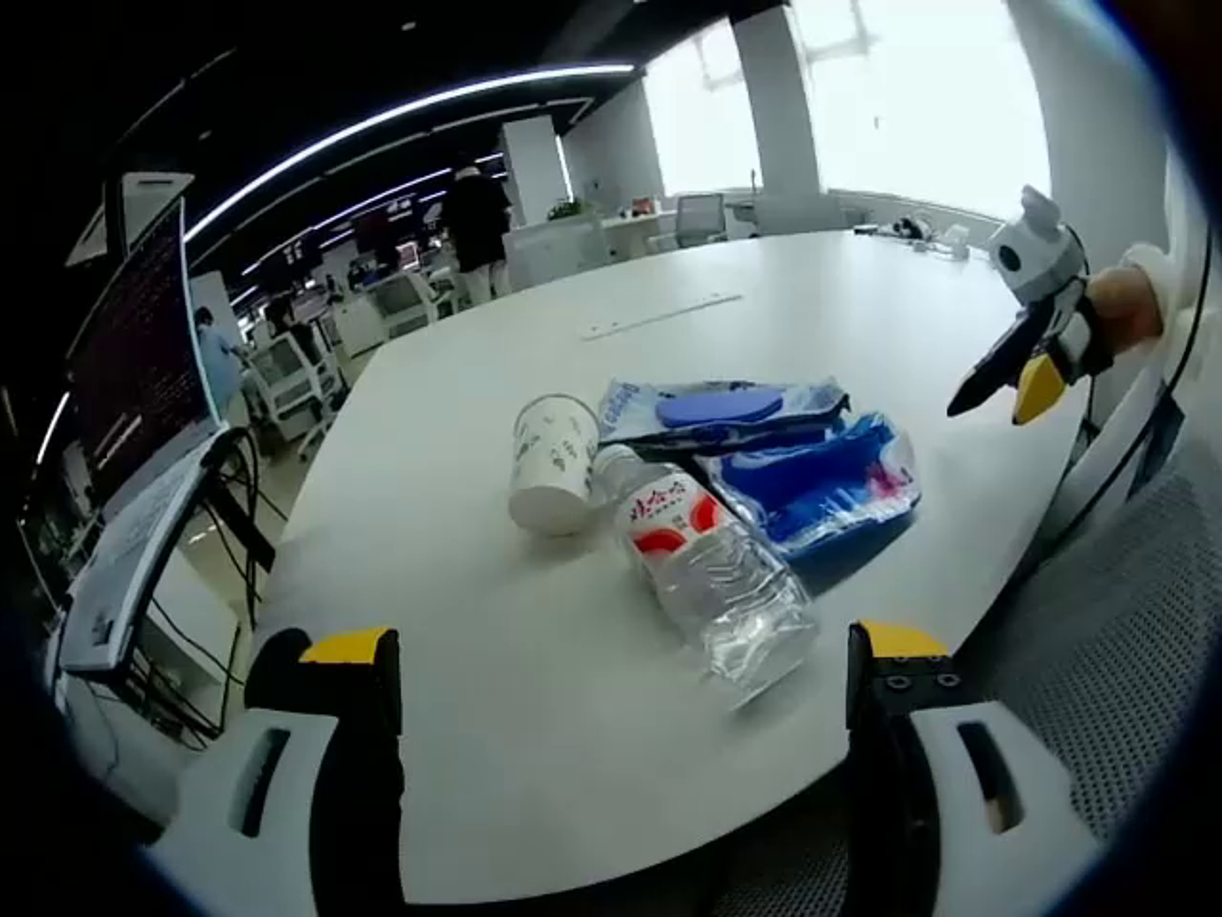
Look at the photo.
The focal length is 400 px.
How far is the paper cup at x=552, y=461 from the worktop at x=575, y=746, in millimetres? roughly 166 millimetres
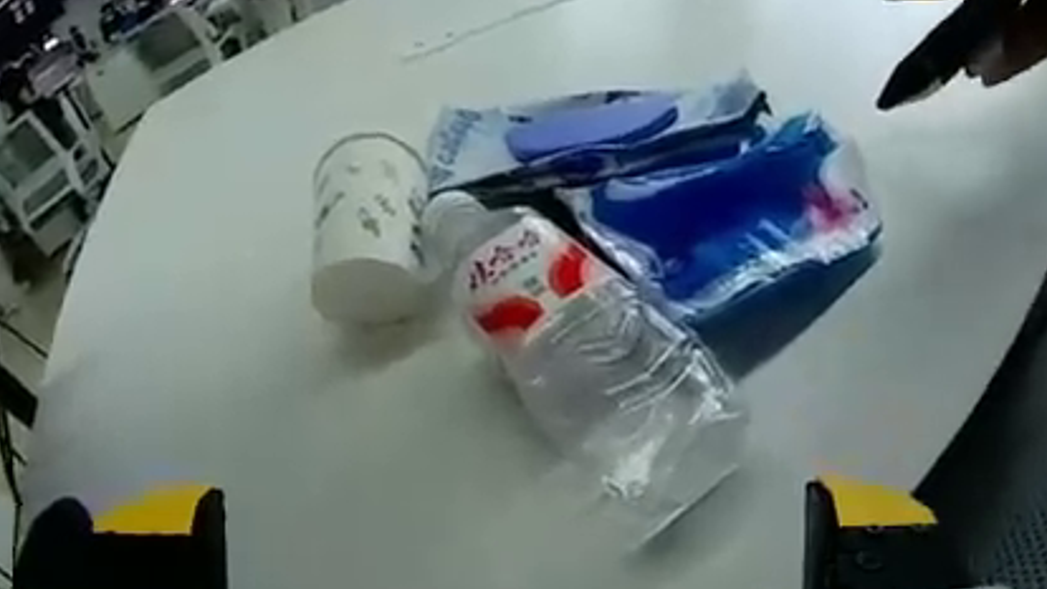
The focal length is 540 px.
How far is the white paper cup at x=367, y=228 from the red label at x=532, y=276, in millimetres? roughly 91 millimetres
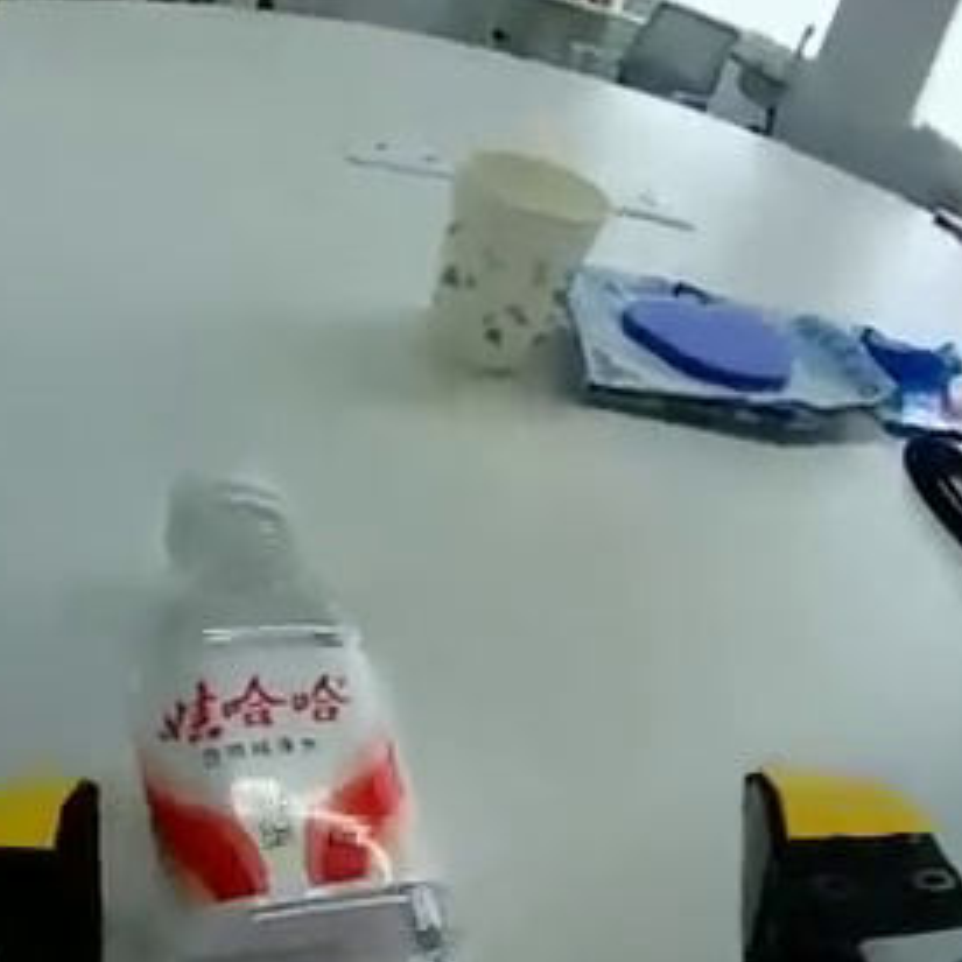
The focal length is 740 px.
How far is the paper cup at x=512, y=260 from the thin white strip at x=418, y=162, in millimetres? roughly 264 millimetres
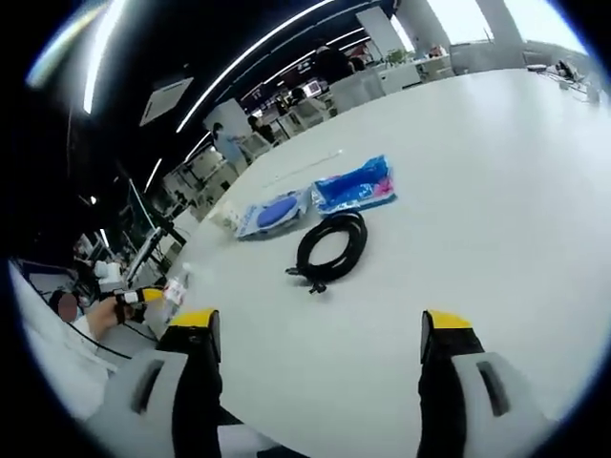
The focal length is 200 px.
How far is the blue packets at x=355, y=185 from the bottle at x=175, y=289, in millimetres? roughly 467 millimetres
